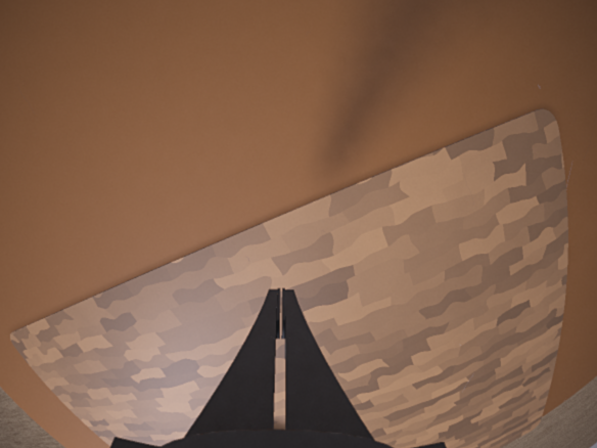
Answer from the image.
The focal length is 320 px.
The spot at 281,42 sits 14.4 centimetres from the camera.
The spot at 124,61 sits 14.3 centimetres from the camera.
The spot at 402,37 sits 14.3 centimetres from the camera.
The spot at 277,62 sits 14.8 centimetres from the camera.
